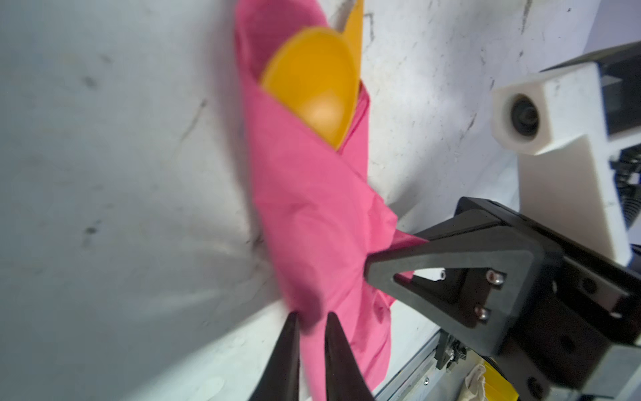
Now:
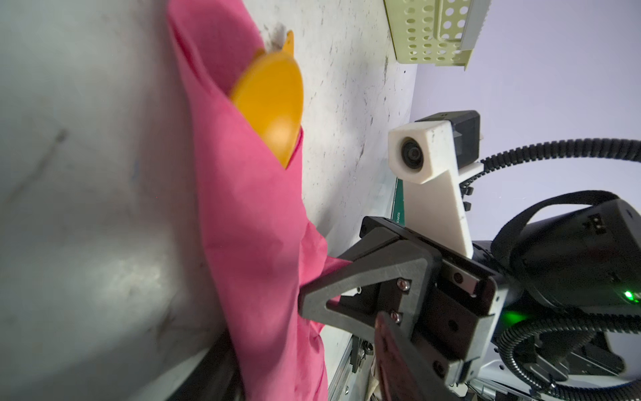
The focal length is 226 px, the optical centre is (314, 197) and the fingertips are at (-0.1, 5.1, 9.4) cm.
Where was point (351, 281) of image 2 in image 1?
[422, 260]
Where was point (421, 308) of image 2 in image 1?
[521, 310]
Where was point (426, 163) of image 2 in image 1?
[543, 127]
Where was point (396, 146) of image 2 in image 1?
[502, 107]
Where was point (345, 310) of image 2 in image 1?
[416, 290]
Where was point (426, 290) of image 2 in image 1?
[530, 290]
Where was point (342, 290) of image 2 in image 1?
[412, 267]
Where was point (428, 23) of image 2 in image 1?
out of view
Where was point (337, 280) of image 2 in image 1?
[406, 256]
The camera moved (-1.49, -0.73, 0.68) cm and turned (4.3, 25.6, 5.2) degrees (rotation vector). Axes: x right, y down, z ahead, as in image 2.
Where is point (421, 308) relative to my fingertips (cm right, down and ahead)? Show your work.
Same point in image 1: (521, 310)
Lens distortion: small
Without the rotation = (521, 310) rotated by (-4.3, -25.6, -5.2) degrees = (393, 290)
Disparity in x = 393 - 421 = -28 px
Pixels from centre = 393 - 314 = 79 px
Depth = (focal length * move right - pixels from centre * move ahead) / disparity = (226 * (-1.49) - 79 * 0.68) / (-28) = (-336.74 - 53.72) / (-28) = -390.46 / (-28) = 13.9 cm
Right of the camera ~ 6.7 cm
Down from the camera ~ 6.4 cm
Offset = (right, down, depth) - fingertips = (6.7, 6.4, 13.9) - (-0.1, 5.1, 9.4) = (6.8, 1.3, 4.5) cm
Between the fingers? no
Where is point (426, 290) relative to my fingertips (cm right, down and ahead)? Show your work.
Same point in image 1: (530, 290)
Lens distortion: small
Without the rotation = (530, 290) rotated by (-4.3, -25.6, -5.2) degrees = (397, 273)
Disparity in x = 397 - 426 = -29 px
Pixels from centre = 397 - 314 = 83 px
Depth = (focal length * move right - pixels from centre * move ahead) / disparity = (226 * (-1.49) - 83 * 0.68) / (-29) = (-336.74 - 56.44) / (-29) = -393.18 / (-29) = 13.6 cm
Right of the camera ~ 6.8 cm
Down from the camera ~ 5.2 cm
Offset = (right, down, depth) - fingertips = (6.8, 5.2, 13.6) - (-0.1, 5.1, 9.4) = (6.9, 0.1, 4.2) cm
Between the fingers? no
